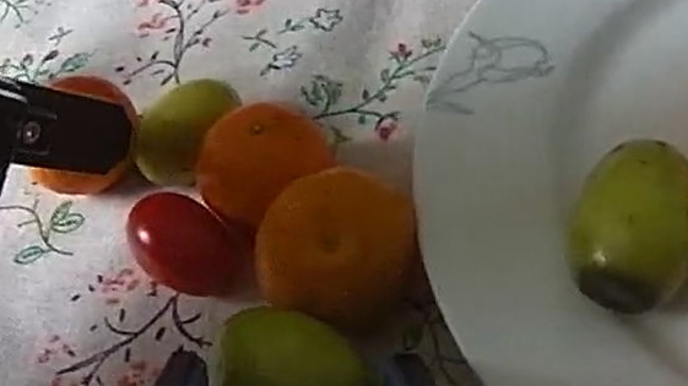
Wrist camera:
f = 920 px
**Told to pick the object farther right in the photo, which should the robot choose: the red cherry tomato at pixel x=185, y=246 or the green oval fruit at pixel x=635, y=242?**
The green oval fruit.

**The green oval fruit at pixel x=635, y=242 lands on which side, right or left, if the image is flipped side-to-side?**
Left.

